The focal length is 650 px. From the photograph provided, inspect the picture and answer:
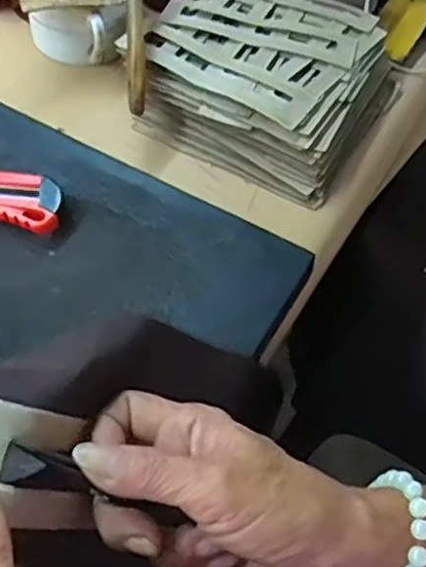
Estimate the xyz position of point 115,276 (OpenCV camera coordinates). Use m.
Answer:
(-0.059, -0.005, 0.402)

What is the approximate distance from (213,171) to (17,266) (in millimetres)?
165

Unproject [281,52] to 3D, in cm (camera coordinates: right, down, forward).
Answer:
(5.4, -18.2, 50.6)

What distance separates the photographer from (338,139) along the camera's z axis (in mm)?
478

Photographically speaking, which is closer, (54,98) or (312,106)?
(312,106)

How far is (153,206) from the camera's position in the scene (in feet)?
1.414

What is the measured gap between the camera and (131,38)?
0.469 metres

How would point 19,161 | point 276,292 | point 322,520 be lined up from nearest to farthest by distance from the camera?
point 322,520
point 276,292
point 19,161

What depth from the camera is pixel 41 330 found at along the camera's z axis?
372mm

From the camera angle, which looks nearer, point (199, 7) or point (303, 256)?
point (303, 256)

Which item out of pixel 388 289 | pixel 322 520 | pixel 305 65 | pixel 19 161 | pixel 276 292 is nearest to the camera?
pixel 322 520

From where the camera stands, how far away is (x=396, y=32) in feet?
1.944

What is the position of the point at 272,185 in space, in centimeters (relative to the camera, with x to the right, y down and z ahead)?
(4.4, -7.2, 47.7)

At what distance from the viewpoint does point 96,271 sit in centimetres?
40.3

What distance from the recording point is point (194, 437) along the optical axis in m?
0.266

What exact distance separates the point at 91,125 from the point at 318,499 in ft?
1.211

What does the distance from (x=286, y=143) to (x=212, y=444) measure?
26.3 cm

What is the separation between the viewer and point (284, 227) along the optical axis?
0.477 meters

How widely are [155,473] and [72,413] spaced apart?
0.049 meters

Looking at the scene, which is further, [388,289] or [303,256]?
[388,289]

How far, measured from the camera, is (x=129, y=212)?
0.427m

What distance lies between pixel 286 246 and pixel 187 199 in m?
0.074

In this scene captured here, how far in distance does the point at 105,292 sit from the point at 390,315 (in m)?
0.360
